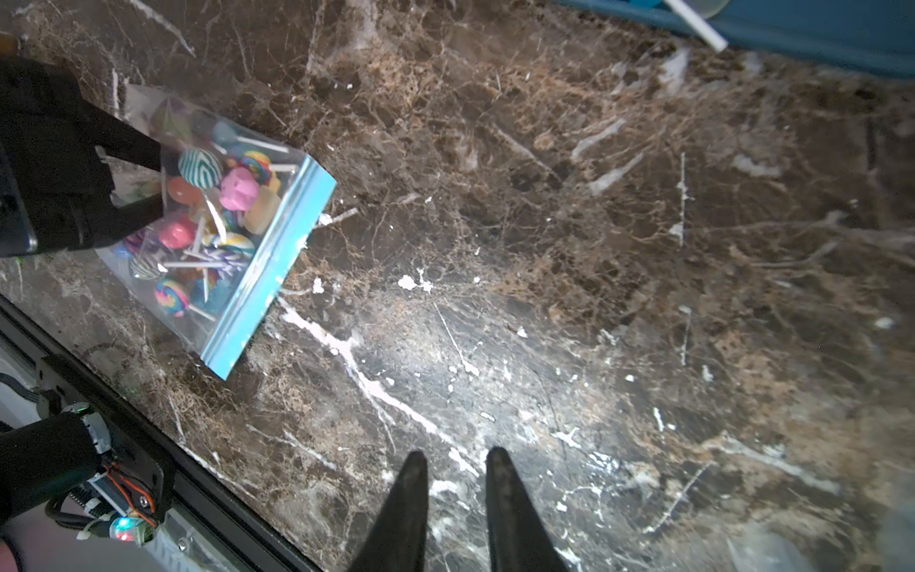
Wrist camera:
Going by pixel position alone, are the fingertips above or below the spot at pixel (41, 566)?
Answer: Above
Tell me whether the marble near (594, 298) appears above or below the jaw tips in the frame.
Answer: Above
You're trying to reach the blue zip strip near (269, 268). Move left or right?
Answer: Left
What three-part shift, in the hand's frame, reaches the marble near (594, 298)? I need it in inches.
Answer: Right: 2.5 inches, up: 0.7 inches, forward: 2.6 inches
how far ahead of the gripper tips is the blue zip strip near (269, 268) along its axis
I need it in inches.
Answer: 5.1 inches
